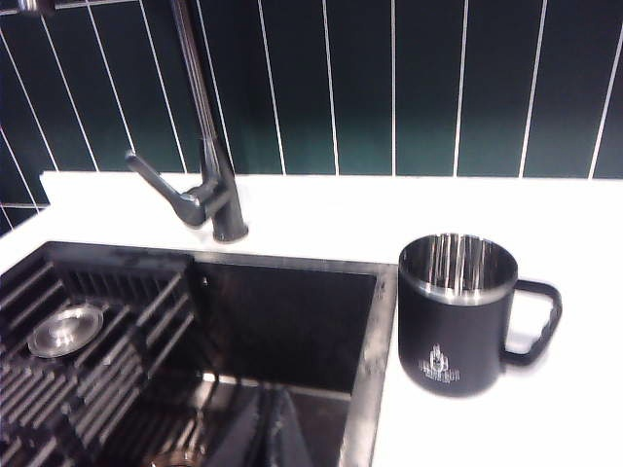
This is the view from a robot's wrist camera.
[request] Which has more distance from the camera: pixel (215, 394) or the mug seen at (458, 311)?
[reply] Pixel (215, 394)
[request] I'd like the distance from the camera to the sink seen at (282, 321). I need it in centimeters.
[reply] 55.6 cm
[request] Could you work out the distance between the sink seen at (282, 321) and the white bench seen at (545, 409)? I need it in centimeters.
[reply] 30.8 cm
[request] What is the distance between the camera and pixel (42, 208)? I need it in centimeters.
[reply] 76.2 cm
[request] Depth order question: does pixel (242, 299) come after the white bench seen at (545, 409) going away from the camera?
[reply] Yes
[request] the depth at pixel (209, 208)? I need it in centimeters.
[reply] 53.1 cm
